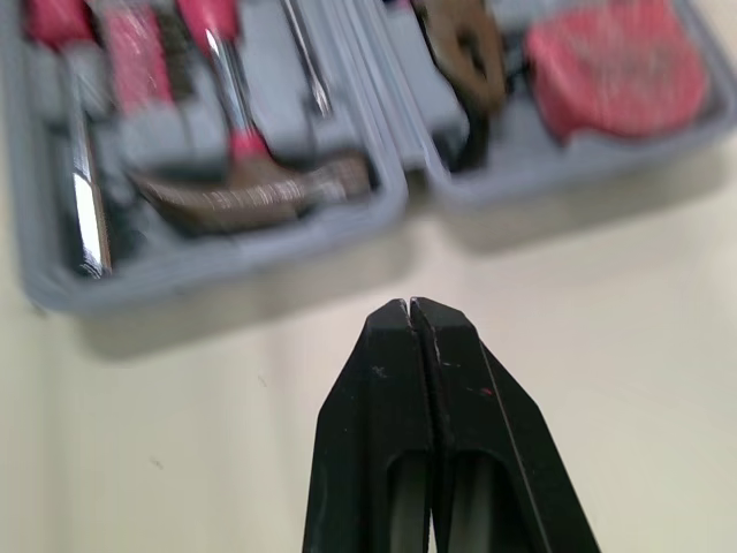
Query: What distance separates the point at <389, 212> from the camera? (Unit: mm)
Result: 144 mm
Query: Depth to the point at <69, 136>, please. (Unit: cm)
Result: 15.6 cm
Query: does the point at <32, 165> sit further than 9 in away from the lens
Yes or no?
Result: no
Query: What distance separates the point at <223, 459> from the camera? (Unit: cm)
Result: 13.7 cm
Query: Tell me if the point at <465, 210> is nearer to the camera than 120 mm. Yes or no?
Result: no
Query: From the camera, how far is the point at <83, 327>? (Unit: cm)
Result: 14.6 cm
